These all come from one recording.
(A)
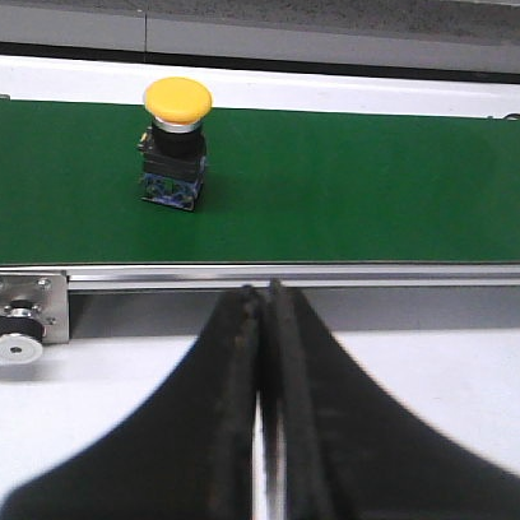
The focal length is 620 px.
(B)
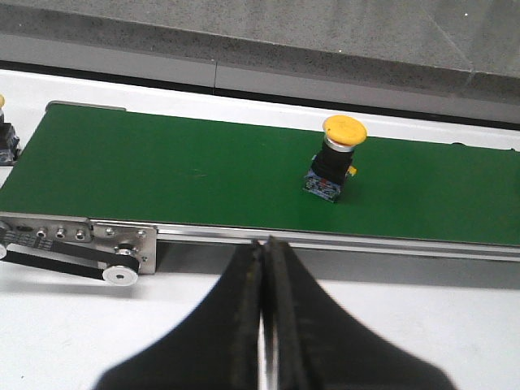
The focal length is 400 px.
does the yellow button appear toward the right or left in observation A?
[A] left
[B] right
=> A
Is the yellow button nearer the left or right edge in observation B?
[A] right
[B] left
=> A
